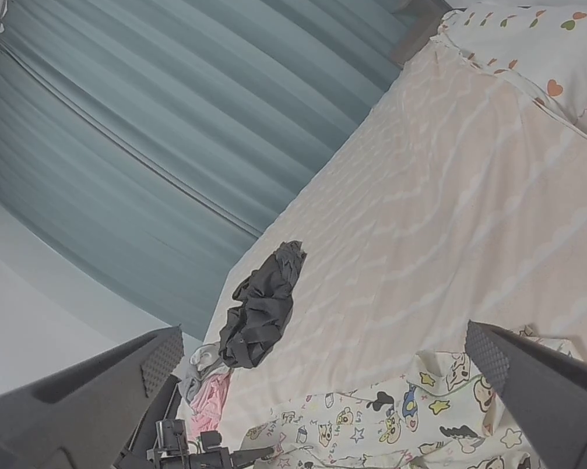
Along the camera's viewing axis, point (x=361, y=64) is 54 inches out.
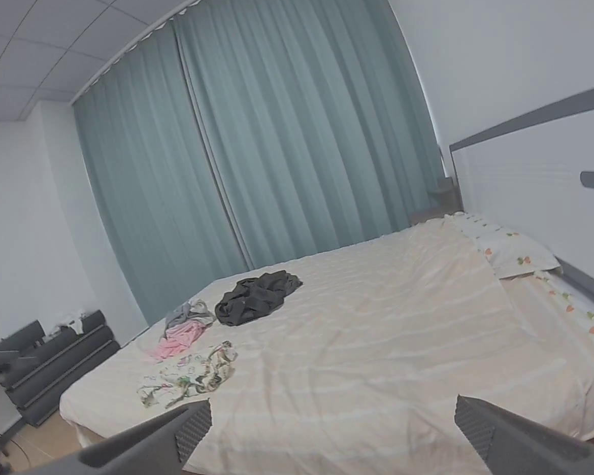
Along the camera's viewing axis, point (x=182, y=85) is 83 inches out.
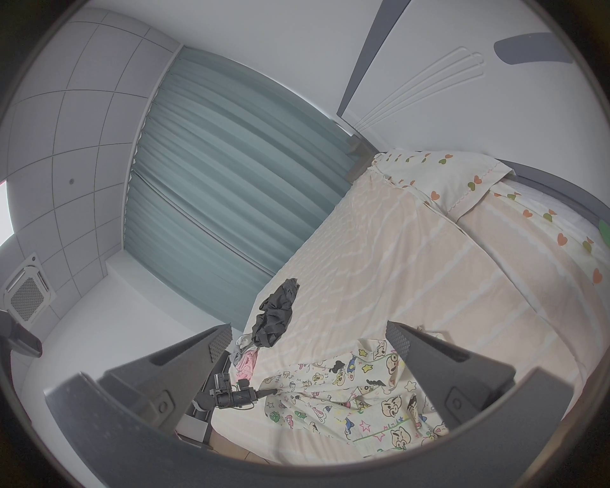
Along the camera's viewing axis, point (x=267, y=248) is 74 inches out.
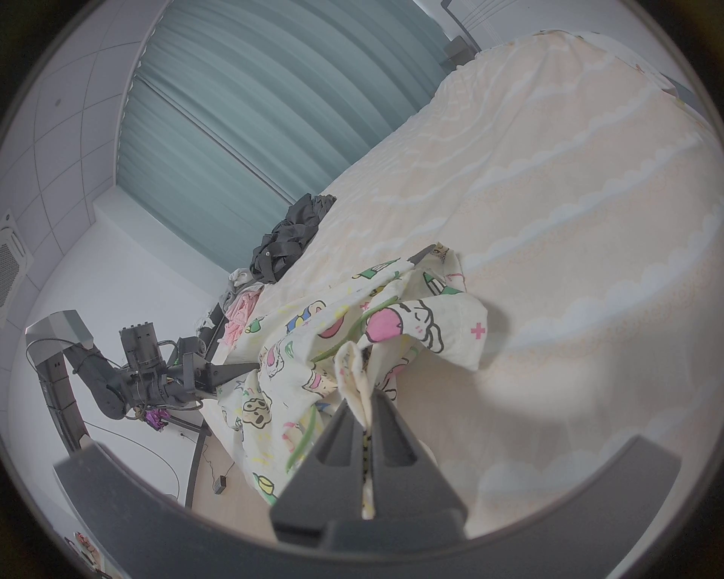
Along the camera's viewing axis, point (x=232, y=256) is 86 inches out.
